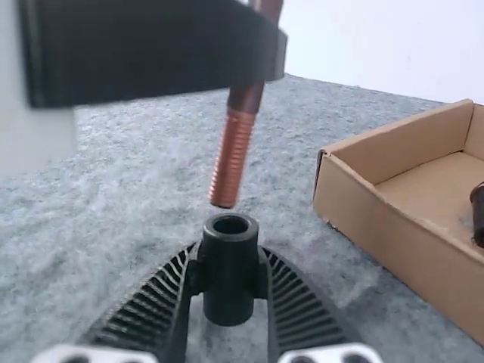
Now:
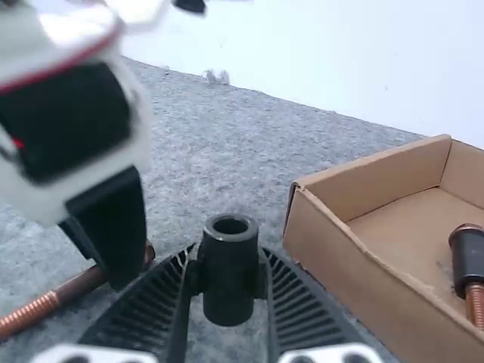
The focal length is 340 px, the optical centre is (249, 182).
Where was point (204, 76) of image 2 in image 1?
hidden
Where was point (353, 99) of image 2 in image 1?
[377, 72]
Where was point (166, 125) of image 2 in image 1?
[198, 110]
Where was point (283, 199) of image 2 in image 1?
[311, 169]
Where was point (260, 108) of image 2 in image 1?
[285, 88]
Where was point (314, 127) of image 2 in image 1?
[338, 102]
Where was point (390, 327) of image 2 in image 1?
[412, 269]
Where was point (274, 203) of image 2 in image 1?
[304, 173]
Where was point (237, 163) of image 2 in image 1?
[267, 140]
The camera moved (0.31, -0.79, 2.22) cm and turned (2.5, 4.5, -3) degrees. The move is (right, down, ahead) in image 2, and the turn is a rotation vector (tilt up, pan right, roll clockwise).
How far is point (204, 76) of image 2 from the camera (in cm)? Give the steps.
Match in image 1: hidden, so can't triangulate
Depth: about 50.2 cm
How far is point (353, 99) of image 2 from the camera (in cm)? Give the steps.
Match in image 1: (377, 72)
Lens distortion: small
Without the rotation = (377, 72) rotated by (-2.5, -4.5, 3) degrees = (351, 97)
Parallax in x = 351 - 353 = -2 px, too small to triangulate
Depth: about 39.4 cm
